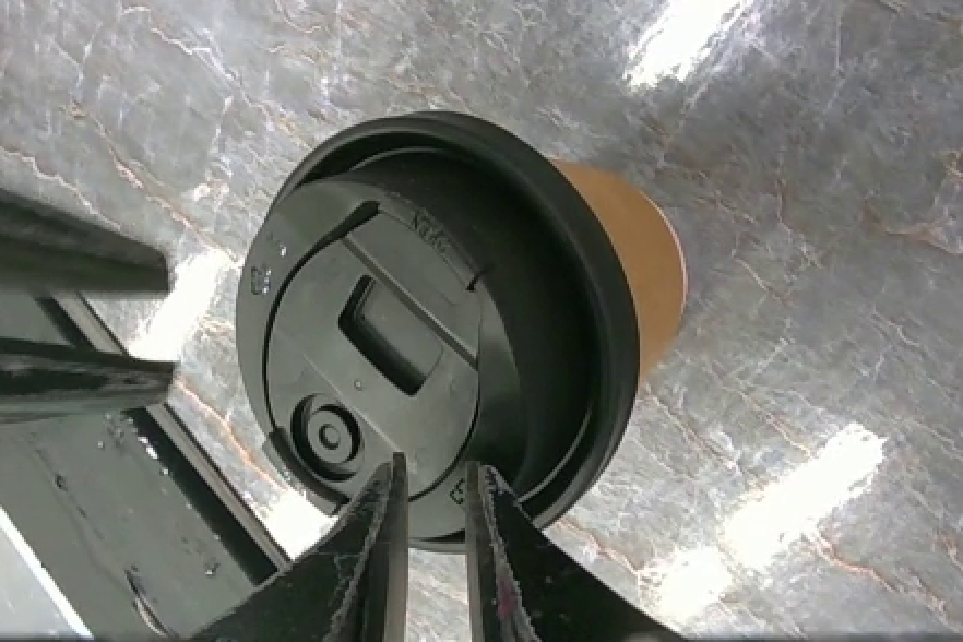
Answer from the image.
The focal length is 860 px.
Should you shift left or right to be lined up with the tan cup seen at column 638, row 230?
Right.
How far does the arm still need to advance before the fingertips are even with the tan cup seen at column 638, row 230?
3.1 inches.
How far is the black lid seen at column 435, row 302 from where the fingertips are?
1.2 inches.
